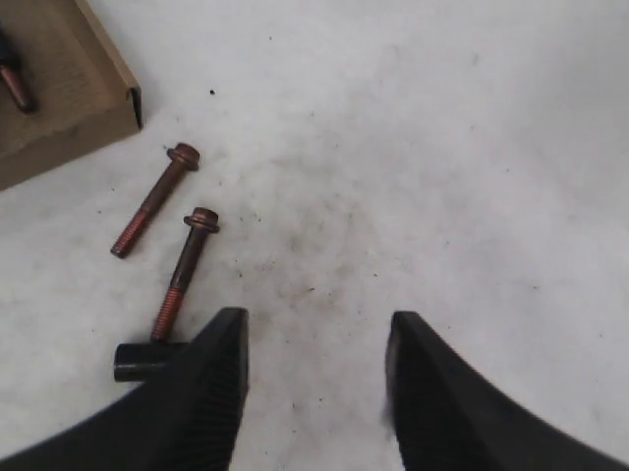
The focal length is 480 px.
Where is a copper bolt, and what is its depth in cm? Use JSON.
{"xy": [203, 220], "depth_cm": 26.6}
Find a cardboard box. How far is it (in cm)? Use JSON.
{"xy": [84, 85], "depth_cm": 30.0}
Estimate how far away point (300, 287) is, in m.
0.276
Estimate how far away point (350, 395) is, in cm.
25.8
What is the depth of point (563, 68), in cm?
38.2
